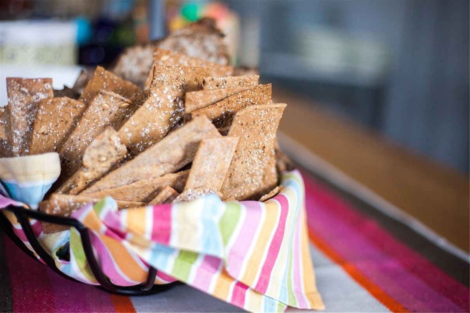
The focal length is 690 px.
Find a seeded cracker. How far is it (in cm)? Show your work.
Location: (161, 155)
Opposite edges: (89, 191), (214, 126)
Apparent size = sqrt((214 - 89)^2 + (191 - 126)^2) = 141 px
Physical size: about 11.0 cm
Distance = focal length * physical size / apparent size = 690 * 11.0 / 141 = 53.8 cm
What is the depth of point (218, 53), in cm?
75.6
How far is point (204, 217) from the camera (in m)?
0.501
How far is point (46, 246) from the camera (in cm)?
55.2
